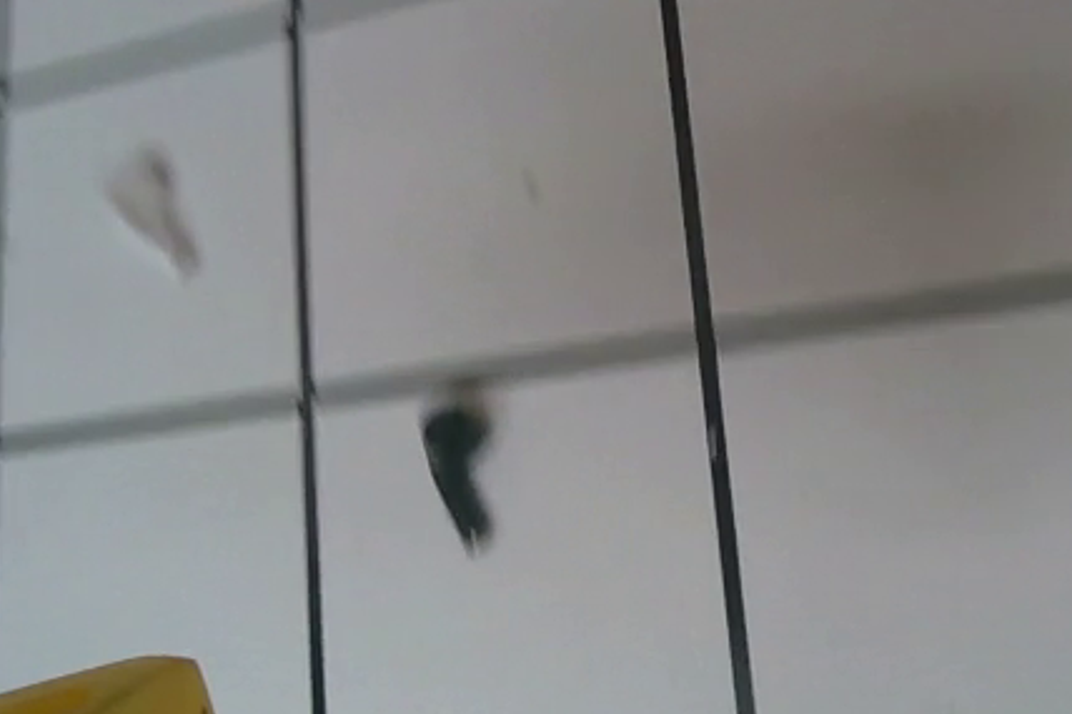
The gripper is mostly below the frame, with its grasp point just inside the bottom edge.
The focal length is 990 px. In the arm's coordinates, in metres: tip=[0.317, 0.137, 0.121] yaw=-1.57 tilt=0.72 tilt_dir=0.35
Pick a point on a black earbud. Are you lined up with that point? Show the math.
Black earbud: at (462, 459)
Going straight down, the gripper lands at: (846, 616)
Offset right in the picture ≈ -0.084 m
Offset up in the picture ≈ 0.034 m
Picture right, in the arm's axes = (cos(yaw), sin(yaw)) = (cos(-1.57), sin(-1.57)) = (0.001, -1.000)
Picture up, in the arm's axes = (-sin(yaw), cos(yaw)) = (1.000, 0.001)
Move = offset right × picture right + offset up × picture up = -0.084 × (0.001, -1.000) + 0.034 × (1.000, 0.001) = (0.034, 0.084) m
Goal = tip + move = (0.317, 0.137) + (0.034, 0.084) = (0.351, 0.221) m
Distance to move = √(0.034² + 0.084²) = 0.091 m
Lined up (within 0.02 m)? 0.091 ≥ 0.02, so no
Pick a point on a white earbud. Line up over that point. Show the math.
White earbud: at (151, 206)
Going straight down, the gripper lands at: (846, 616)
Offset right in the picture ≈ -0.176 m
Offset up in the picture ≈ 0.104 m
Picture right, in the arm's axes = (cos(yaw), sin(yaw)) = (cos(-1.57), sin(-1.57)) = (0.001, -1.000)
Picture up, in the arm's axes = (-sin(yaw), cos(yaw)) = (1.000, 0.001)
Move = offset right × picture right + offset up × picture up = -0.176 × (0.001, -1.000) + 0.104 × (1.000, 0.001) = (0.104, 0.176) m
Goal = tip + move = (0.317, 0.137) + (0.104, 0.176) = (0.421, 0.313) m
Distance to move = √(0.104² + 0.176²) = 0.204 m
Lined up before moving (within 0.02 m)? 0.204 ≥ 0.02, so no
